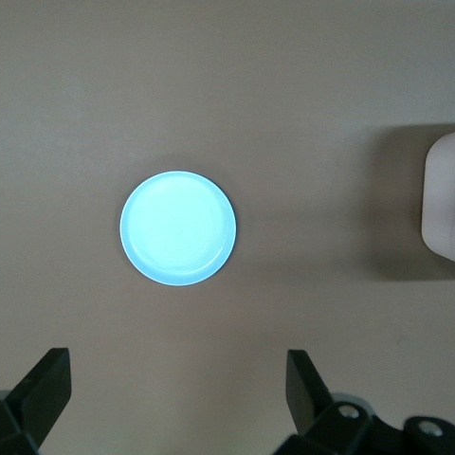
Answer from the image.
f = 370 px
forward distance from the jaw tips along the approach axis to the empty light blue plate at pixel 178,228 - 45 cm
